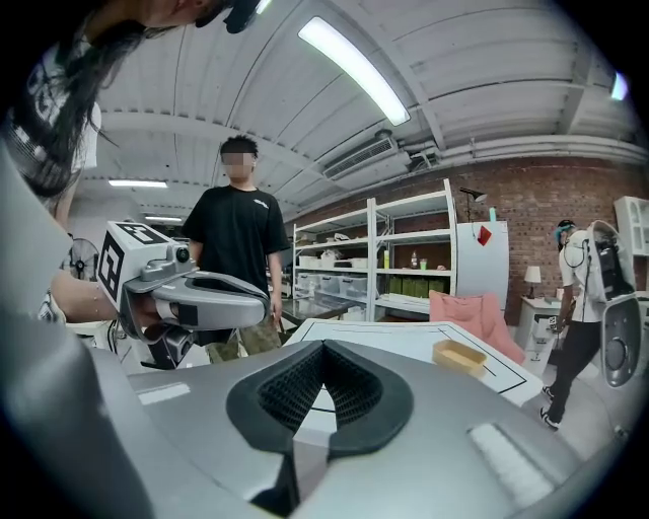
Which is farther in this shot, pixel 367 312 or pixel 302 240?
pixel 302 240

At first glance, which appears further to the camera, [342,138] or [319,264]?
[319,264]

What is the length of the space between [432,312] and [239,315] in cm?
141.5

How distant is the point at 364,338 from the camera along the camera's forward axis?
59.7cm

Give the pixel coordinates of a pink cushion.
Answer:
(466, 304)

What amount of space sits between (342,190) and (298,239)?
4.984 ft

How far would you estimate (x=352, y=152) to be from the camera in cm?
210.3

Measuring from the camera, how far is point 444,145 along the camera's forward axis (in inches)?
58.09

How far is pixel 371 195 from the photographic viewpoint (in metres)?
2.758

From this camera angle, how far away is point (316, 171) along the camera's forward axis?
2543 mm

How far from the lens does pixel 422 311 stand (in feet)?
4.868

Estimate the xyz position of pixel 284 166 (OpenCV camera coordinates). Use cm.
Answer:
(-77.7, -184.7, 261.5)

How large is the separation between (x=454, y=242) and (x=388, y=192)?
1622mm

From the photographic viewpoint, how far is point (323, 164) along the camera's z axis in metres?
2.563

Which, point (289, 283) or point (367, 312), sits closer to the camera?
point (367, 312)

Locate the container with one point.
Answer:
(457,355)

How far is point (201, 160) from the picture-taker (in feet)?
6.710

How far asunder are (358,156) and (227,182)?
2907 millimetres

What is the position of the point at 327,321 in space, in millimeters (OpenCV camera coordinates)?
(12, 316, 787)
